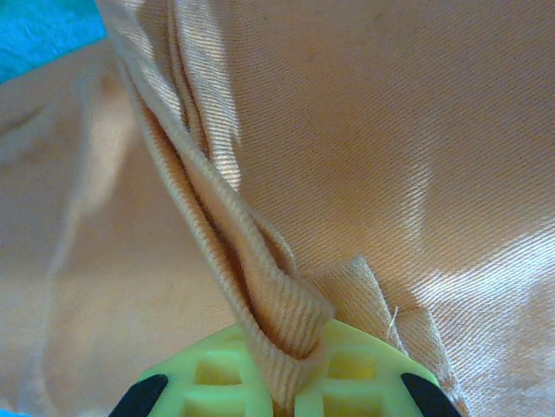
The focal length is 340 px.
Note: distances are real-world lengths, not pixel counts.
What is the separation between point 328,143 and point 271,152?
25mm

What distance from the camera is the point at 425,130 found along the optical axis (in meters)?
0.138

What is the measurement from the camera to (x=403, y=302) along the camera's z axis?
0.135m

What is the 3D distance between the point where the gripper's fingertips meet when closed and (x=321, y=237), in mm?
59

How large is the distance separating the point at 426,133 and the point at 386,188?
1.09 inches

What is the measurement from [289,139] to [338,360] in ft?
0.340

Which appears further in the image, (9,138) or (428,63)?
(9,138)

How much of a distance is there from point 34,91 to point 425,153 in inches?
8.72

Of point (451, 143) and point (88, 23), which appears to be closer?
point (451, 143)

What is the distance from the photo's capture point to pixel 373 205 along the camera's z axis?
0.141 metres

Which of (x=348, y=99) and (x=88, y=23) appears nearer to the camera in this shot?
(x=348, y=99)

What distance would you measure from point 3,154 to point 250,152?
0.577ft

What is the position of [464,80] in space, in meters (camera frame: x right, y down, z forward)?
(0.075, -0.052, 0.135)

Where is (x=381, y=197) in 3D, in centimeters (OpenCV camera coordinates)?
(4.2, -0.5, 14.0)

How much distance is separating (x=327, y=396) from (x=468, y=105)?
0.125m

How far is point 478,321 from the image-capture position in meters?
0.133

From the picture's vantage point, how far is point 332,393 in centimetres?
6.0

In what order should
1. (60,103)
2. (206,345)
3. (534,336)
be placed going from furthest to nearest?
(60,103)
(534,336)
(206,345)

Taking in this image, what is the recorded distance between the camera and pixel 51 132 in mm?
203

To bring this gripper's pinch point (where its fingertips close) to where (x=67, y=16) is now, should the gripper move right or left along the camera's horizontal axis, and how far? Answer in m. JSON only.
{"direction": "left", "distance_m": 0.137}

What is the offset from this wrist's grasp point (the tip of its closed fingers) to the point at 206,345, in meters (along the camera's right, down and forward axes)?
(-0.017, -0.006, -0.020)

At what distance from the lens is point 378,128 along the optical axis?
5.65 inches

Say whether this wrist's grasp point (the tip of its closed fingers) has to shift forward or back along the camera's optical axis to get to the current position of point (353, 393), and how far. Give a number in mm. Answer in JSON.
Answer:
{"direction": "back", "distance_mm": 34}

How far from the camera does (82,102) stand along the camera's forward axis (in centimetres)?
19.0

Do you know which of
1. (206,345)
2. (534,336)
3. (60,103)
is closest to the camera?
(206,345)

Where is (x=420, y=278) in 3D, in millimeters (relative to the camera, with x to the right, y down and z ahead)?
(56, 27, 133)

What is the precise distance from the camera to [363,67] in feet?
0.480
